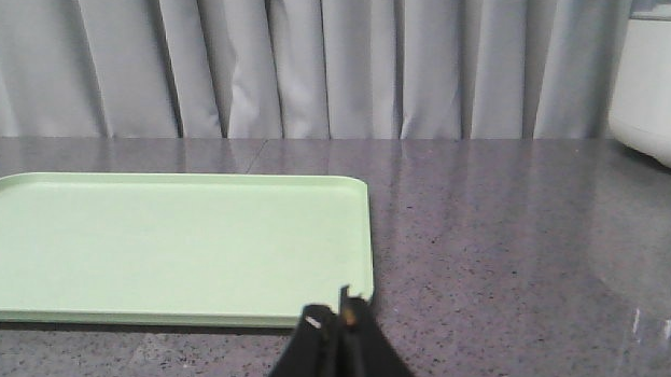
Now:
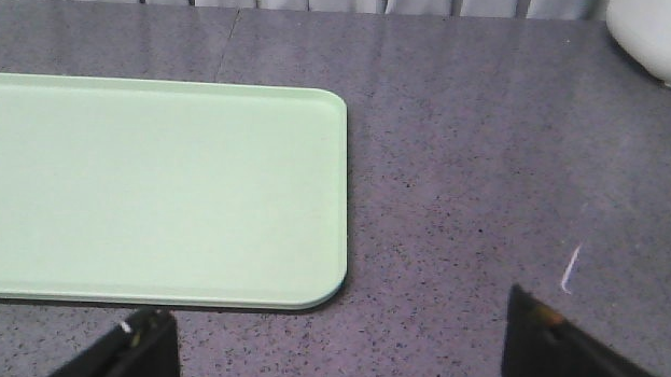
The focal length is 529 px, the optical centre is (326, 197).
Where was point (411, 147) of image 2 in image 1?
[434, 216]
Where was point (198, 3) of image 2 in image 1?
[230, 136]
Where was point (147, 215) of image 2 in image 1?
[168, 263]
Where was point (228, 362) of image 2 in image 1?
[245, 374]
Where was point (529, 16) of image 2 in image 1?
[536, 137]
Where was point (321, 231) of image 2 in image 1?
[345, 272]
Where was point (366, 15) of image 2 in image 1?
[383, 140]
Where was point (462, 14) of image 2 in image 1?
[472, 137]
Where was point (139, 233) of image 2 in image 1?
[159, 275]
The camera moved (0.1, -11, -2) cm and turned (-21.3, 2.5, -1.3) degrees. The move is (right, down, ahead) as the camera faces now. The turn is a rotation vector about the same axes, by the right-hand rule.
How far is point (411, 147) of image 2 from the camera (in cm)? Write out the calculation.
Match in image 1: (434, 216)
Lens distortion: small
Without the rotation = (434, 216) rotated by (21.3, -2.5, 1.3) degrees = (417, 15)
Shift in y = 15 - 147 = -132 px
Pixels from centre = 15 - 197 = -182 px
Depth = (focal length · move down - pixels from centre · move ahead) / shift = (529 · (-11) - (-182) · (-2)) / (-132) = (-5819 - 364) / (-132) = -6183 / (-132) = 46.8 cm
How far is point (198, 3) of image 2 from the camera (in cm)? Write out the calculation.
Match in image 1: (230, 136)
Lens distortion: small
Without the rotation = (230, 136) rotated by (21.3, -2.5, 1.3) degrees = (196, -88)
Shift in y = -88 - 3 = -91 px
Pixels from centre = -88 - 197 = -285 px
Depth = (focal length · move down - pixels from centre · move ahead) / shift = (529 · (-11) - (-285) · (-2)) / (-91) = (-5819 - 570) / (-91) = -6389 / (-91) = 70.2 cm
